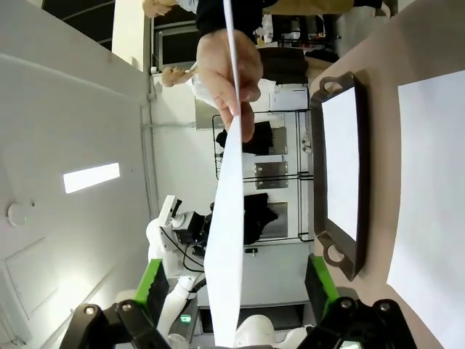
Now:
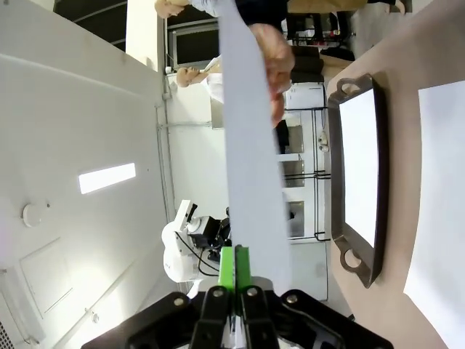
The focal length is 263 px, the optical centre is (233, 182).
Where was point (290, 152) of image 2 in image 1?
[274, 153]
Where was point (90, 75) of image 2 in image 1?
[76, 74]
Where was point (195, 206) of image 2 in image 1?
[179, 201]
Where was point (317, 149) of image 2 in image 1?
[301, 150]
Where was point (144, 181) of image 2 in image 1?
[129, 181]
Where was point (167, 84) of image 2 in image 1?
[152, 84]
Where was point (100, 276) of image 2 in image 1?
[85, 277]
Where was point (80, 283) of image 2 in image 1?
[65, 284]
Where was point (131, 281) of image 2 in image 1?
[117, 281]
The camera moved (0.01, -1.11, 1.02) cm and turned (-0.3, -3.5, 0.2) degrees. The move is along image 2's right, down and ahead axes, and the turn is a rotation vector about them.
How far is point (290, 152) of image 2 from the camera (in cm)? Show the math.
Same point in image 1: (274, 153)
Lens distortion: small
With the camera's turn undone = (274, 153) rotated by (0.3, 3.5, -0.2) degrees = (291, 151)
Shift in x = 291 − 290 = 1 px, too small to triangulate
Depth ≈ 467.4 cm
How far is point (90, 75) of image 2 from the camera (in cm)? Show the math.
Same point in image 1: (76, 74)
Lens distortion: too large to triangulate
Depth ≈ 229.4 cm
